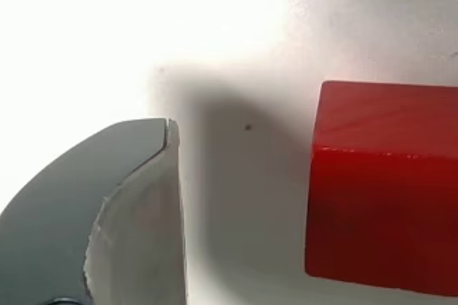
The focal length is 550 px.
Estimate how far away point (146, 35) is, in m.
0.17
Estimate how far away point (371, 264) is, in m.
0.14
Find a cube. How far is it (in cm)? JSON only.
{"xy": [401, 186], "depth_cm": 12.5}
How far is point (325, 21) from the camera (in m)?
0.15
